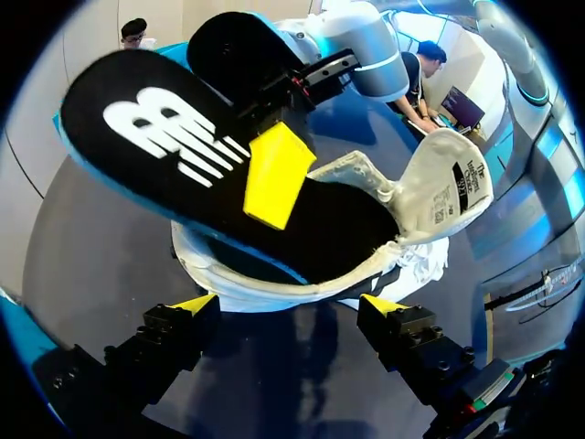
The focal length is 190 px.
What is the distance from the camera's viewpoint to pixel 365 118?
1.321ft

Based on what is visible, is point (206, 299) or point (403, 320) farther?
point (206, 299)

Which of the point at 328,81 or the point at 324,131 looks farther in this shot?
the point at 324,131

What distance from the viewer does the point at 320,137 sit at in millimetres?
319

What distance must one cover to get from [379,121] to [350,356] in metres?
0.507

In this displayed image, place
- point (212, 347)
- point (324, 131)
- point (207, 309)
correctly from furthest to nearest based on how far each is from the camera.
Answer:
point (324, 131) > point (212, 347) > point (207, 309)

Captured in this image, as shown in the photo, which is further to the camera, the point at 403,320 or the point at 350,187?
the point at 350,187

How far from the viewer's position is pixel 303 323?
170 mm

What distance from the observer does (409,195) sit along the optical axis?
126 millimetres

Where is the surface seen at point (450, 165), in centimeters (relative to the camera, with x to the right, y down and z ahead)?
(9.9, -3.6, 8.5)

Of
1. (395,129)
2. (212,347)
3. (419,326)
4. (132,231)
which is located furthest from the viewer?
(395,129)

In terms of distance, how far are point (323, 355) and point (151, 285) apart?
190 millimetres

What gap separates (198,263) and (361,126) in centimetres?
42.1

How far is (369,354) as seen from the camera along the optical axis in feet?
0.522

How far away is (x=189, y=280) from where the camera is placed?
0.171m

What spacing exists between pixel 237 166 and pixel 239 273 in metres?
0.057

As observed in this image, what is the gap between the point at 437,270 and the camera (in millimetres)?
151

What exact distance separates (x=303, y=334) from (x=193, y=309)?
12.5 centimetres

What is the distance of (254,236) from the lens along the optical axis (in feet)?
0.246

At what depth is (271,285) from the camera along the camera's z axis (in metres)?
0.101

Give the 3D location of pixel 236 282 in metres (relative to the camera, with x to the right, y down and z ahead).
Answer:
(-0.030, 0.032, 0.100)

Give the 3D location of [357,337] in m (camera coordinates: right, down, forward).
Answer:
(0.070, 0.119, 0.168)

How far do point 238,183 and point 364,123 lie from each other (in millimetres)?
427
